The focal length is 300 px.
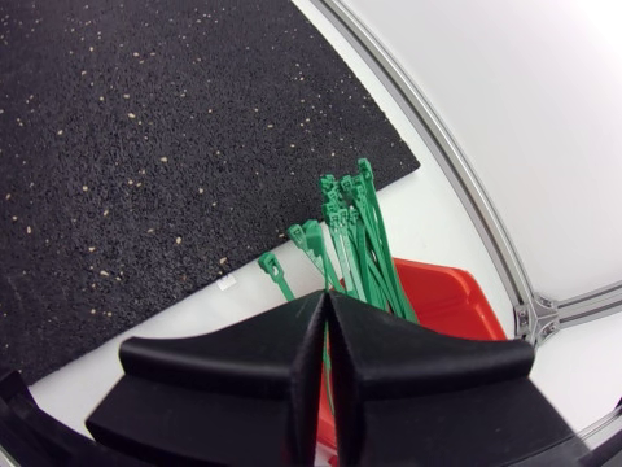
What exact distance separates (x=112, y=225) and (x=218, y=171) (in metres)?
0.10

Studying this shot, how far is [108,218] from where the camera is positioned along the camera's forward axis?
18.5 centimetres

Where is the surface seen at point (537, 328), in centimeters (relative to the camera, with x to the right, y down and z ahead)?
(39.9, 17.9, 39.3)

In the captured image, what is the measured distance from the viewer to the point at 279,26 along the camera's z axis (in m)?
0.36

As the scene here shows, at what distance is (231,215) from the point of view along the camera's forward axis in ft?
0.78

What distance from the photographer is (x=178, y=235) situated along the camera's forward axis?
210 millimetres

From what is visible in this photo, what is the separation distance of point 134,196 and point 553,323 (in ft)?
2.07

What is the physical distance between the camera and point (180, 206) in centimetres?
21.8

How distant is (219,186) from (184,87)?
119mm

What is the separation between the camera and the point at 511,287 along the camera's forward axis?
1.447ft

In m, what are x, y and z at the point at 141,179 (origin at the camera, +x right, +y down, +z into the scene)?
(-0.137, -0.041, 0.208)

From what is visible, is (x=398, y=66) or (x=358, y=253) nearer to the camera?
(x=358, y=253)

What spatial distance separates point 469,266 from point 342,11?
515 mm

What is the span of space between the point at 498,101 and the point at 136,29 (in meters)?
0.53

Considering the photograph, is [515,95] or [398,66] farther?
[398,66]

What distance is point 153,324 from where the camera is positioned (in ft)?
0.61

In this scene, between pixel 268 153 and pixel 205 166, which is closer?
pixel 205 166

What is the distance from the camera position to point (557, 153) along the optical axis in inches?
12.98

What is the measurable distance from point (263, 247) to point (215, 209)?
1.99 inches

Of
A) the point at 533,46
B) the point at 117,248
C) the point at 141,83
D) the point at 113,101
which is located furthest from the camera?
the point at 533,46

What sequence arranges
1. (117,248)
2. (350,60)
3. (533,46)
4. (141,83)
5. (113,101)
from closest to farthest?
(117,248) → (113,101) → (141,83) → (533,46) → (350,60)

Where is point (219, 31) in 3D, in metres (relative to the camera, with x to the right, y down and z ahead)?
(-0.123, -0.257, 0.302)

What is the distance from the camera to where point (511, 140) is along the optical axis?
0.38 meters
